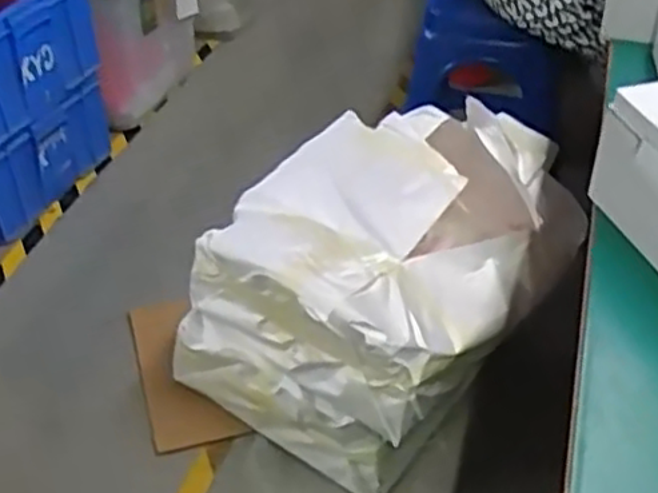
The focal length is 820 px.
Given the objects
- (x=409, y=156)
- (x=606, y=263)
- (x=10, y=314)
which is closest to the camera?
(x=606, y=263)

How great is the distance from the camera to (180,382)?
4.780 feet

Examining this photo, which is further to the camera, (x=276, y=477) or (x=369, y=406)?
(x=276, y=477)

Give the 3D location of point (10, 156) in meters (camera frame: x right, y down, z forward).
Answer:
(-0.673, -0.189, 1.760)

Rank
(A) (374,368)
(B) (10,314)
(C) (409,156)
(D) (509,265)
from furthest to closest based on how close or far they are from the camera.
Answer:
(B) (10,314) > (C) (409,156) > (D) (509,265) > (A) (374,368)

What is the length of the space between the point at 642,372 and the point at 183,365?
102.3 centimetres

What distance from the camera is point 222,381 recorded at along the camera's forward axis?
1.36m

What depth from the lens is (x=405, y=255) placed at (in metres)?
1.24

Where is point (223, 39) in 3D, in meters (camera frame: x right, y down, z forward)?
(-0.338, -0.665, 2.649)

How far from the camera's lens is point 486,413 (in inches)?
55.32

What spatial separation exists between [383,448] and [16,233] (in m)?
1.01

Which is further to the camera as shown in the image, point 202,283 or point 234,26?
point 234,26

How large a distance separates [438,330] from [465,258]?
15.6 cm

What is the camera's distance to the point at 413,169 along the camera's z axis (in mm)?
1380

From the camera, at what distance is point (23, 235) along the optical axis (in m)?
1.85

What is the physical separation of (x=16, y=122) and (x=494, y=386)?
1.11 metres

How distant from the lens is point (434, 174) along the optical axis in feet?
4.50

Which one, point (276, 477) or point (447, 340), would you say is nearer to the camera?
point (447, 340)

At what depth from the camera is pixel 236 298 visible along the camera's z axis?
1.27 meters

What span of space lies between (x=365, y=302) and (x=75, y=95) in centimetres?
104.0

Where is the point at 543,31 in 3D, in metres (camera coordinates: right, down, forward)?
(0.394, -0.394, 1.492)

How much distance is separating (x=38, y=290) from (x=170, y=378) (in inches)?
18.81

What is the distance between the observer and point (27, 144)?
1801 millimetres
